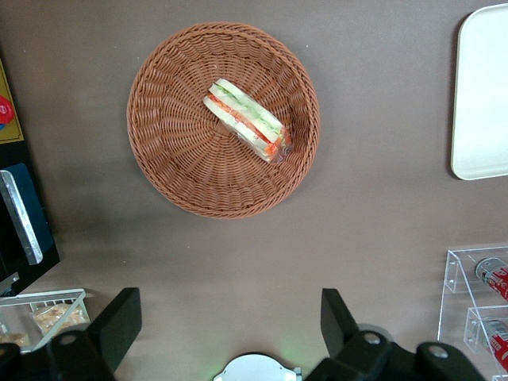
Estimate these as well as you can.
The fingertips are 0.389m off the tabletop.
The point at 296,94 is 0.038m above the tabletop.
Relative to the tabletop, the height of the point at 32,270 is 0.102m.
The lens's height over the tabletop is 0.526m.
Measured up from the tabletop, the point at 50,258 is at 0.058m.
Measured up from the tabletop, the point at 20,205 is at 0.109m.
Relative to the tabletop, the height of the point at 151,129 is 0.022m.
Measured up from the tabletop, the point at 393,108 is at 0.000m.
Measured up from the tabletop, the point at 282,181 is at 0.040m.
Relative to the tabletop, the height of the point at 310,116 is 0.057m.
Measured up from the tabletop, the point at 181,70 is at 0.015m.
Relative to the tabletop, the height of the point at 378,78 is 0.000m.
